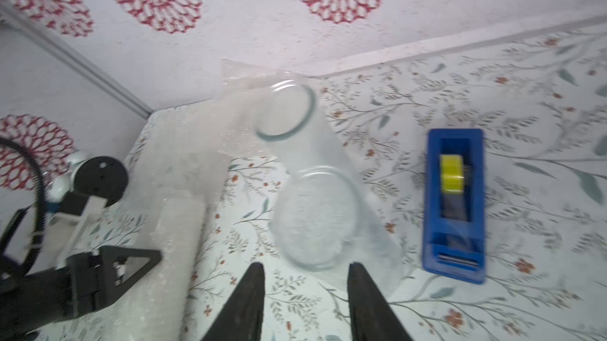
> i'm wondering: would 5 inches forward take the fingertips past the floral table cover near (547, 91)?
No
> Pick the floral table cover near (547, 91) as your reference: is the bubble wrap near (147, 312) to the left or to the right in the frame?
Left
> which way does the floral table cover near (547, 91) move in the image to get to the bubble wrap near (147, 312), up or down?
Down
